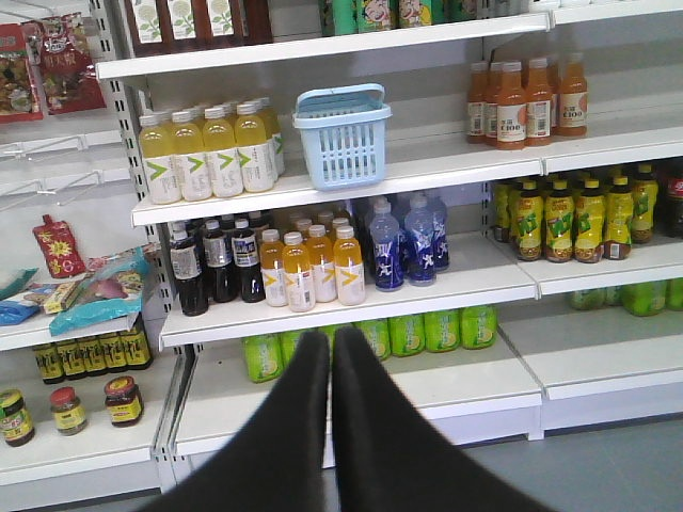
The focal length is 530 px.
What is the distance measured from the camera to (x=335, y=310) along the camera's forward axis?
123.0 cm

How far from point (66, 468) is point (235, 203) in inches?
29.04

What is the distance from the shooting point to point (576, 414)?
52.13 inches

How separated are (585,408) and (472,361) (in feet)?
0.94

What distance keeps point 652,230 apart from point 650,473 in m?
0.62

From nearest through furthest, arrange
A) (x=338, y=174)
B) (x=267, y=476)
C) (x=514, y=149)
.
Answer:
1. (x=267, y=476)
2. (x=338, y=174)
3. (x=514, y=149)

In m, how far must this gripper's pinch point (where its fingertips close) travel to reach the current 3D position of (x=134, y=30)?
1.07

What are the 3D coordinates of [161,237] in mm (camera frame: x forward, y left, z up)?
(1460, 459, -7)

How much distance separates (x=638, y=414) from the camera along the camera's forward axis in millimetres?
1338

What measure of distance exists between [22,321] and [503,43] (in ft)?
4.36

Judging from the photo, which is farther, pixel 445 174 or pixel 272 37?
pixel 272 37

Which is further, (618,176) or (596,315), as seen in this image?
(596,315)

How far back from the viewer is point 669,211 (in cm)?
139.1

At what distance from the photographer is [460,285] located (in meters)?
1.29

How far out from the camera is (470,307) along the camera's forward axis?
4.620 ft

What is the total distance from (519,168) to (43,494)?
4.368 feet

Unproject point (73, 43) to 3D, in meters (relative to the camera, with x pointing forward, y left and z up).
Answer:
(1.247, 0.597, 0.450)

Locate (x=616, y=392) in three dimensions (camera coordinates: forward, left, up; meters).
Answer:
(1.303, -0.705, -0.385)

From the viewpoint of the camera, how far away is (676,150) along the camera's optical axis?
1.15 metres

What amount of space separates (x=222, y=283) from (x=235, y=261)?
0.06 metres

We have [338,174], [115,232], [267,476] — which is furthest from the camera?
[115,232]

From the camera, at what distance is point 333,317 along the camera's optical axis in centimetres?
123.0

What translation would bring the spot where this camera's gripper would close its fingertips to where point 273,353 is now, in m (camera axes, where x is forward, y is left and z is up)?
(1.281, 0.144, -0.285)

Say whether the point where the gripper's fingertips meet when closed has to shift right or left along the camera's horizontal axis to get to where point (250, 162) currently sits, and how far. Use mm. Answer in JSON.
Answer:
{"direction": "left", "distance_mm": 165}

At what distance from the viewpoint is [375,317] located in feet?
4.07

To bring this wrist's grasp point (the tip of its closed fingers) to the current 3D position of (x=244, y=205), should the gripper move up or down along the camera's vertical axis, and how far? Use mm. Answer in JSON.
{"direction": "up", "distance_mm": 93}
